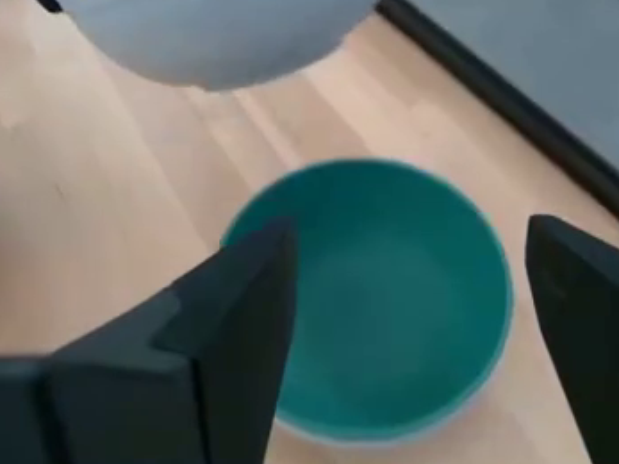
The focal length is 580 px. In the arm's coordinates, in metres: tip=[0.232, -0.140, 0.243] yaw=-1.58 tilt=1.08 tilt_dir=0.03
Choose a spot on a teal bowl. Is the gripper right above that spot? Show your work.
Teal bowl: pixel (404, 314)
Spot straight below the gripper: below the image
Error right in the image: about -0.001 m
Error up in the image: about 0.092 m
Image right, in the arm's axes = (cos(yaw), sin(yaw)) = (cos(-1.58), sin(-1.58)) = (-0.009, -1.000)
Image up, in the arm's axes = (-sin(yaw), cos(yaw)) = (1.000, -0.009)
Move = error right * image right + error up * image up = -0.001 * (-0.009, -1.000) + 0.092 * (1.000, -0.009) = (0.092, 0.000) m
Target = tip + move = (0.232, -0.140) + (0.092, 0.000) = (0.324, -0.140) m
Length of the move = sqrt(0.092^2 + 0.000^2) = 0.092 m
Lined up (within 0.02 m)? 0.092 >= 0.02, so no
